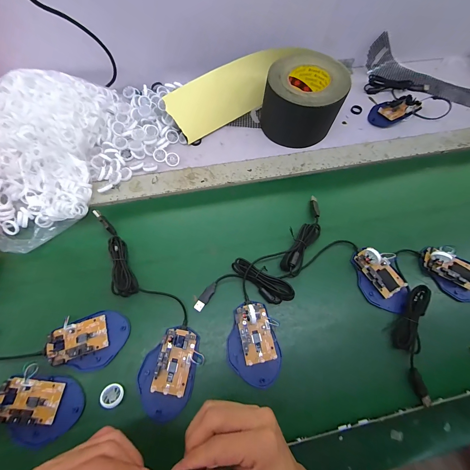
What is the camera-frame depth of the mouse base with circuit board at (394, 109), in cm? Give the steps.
Edge pixels: (367, 120), (421, 103)
Real size across the view ~ 12.6 cm
Size in pixels = sqrt((421 - 367)**2 + (120 - 103)**2) = 57 px
Focal length ~ 250 px
Depth = focal length * real size / size in pixels = 250 * 12.6 / 57 = 55.3 cm
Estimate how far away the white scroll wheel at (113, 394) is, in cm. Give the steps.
Edge pixels: (111, 383), (111, 409)
Real size across the view ~ 3.3 cm
Size in pixels = 409 - 383 = 26 px
Depth = focal length * real size / size in pixels = 250 * 3.3 / 26 = 31.7 cm
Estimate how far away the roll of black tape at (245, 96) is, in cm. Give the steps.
Edge pixels: (176, 125), (316, 51)
Real size across the view ~ 31.9 cm
Size in pixels = sqrt((316 - 176)**2 + (125 - 51)**2) = 158 px
Depth = focal length * real size / size in pixels = 250 * 31.9 / 158 = 50.5 cm
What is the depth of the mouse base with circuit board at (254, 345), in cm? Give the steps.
Edge pixels: (241, 304), (266, 388)
Real size across the view ~ 12.3 cm
Size in pixels = sqrt((266 - 241)**2 + (388 - 304)**2) = 88 px
Depth = focal length * real size / size in pixels = 250 * 12.3 / 88 = 34.9 cm
